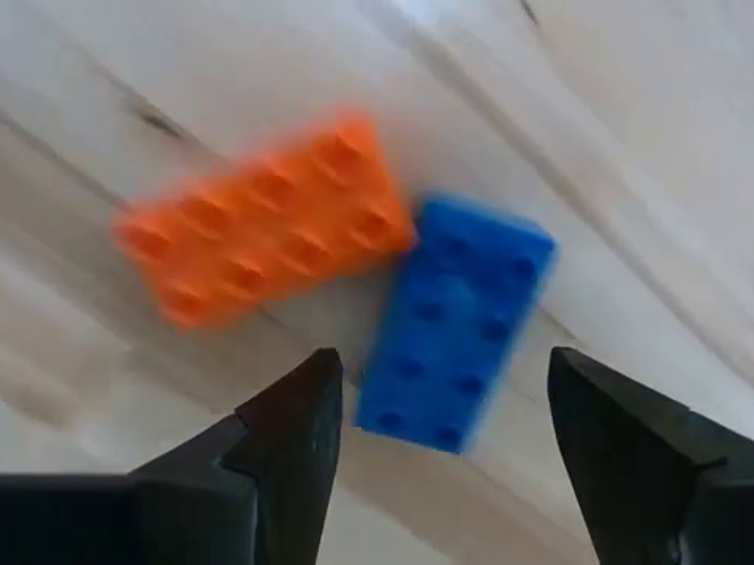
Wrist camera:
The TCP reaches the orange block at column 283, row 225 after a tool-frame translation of 3.6 centimetres to the left, 2.7 centimetres up and 2.0 centimetres forward.
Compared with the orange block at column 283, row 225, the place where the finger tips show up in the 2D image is lower.
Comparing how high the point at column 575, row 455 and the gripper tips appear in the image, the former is lower.
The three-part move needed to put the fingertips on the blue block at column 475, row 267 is 0.9 centimetres to the right, 1.7 centimetres up and 2.0 centimetres forward.
